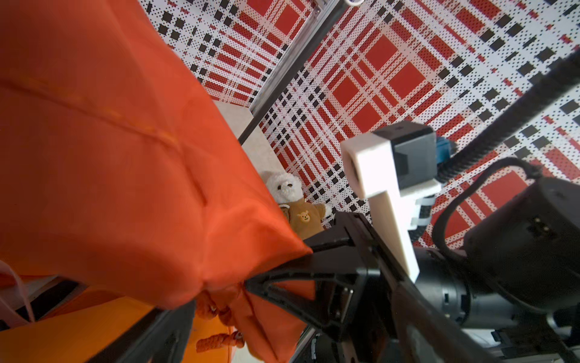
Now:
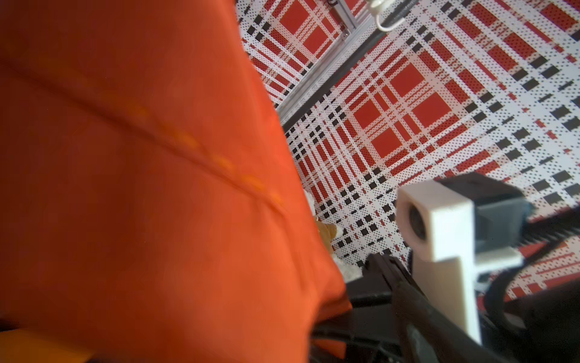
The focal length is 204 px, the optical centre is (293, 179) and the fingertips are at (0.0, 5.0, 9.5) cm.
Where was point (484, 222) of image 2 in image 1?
[403, 158]
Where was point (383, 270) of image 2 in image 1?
[345, 222]
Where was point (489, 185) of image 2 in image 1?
[410, 127]
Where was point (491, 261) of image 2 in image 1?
[414, 192]
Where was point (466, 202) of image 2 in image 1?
[385, 143]
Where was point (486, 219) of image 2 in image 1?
[404, 154]
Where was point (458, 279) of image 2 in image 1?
[390, 211]
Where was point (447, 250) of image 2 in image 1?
[375, 187]
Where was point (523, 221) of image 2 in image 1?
[446, 157]
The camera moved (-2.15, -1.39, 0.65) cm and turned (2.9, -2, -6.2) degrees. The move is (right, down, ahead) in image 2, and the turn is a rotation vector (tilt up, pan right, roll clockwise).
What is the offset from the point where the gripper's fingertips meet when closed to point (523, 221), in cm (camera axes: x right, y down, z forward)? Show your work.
Match in image 1: (446, 157)
Lens distortion: small
Corrected for the turn = (446, 157) rotated by (-2.9, 2, 6.2) degrees = (458, 184)
Disparity in x = 458 - 523 = -65 px
Pixels from centre = 458 - 293 = 165 px
Depth = (focal length × move right - pixels from centre × move ahead) / disparity = (204 × (-2.15) - 165 × 0.65) / (-65) = (-438.6 - 107.25) / (-65) = -545.85 / (-65) = 8.4 cm
Right of the camera ≈ 9.6 cm
Down from the camera ≈ 1.6 cm
Offset = (right, down, depth) - fingertips = (9.6, 1.6, 8.4) - (0.0, 5.0, 9.5) = (9.6, -3.4, -1.1) cm
Between the fingers? no
